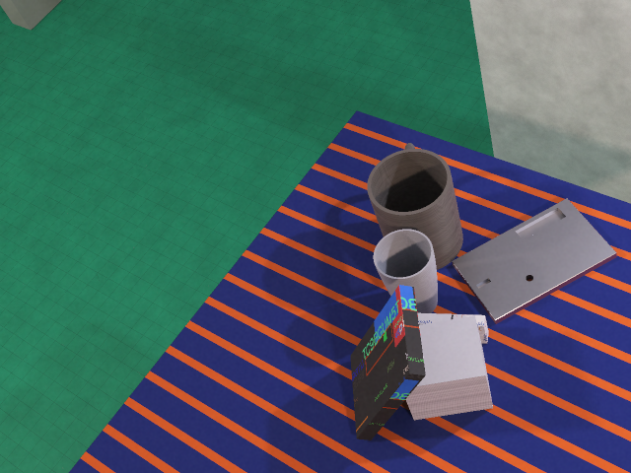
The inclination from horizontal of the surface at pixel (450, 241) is 89°.
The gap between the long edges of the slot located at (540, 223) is 0.6 inches.
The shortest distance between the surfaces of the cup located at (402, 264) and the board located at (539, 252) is 1.3 inches.
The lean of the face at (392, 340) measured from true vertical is 33°.
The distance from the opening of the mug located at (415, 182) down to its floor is 4.2 inches.
